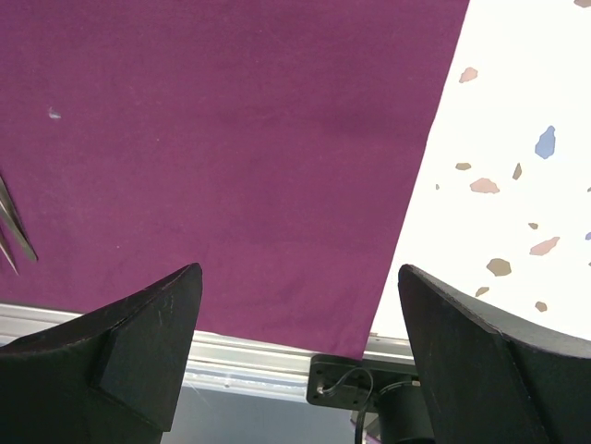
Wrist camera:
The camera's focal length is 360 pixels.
the spot at pixel (316, 309) camera depth - 0.318m.
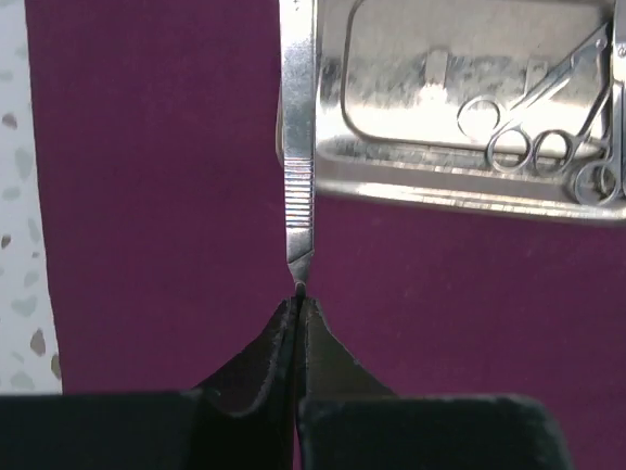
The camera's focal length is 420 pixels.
the spot at pixel (214, 189) camera depth - 0.284m.
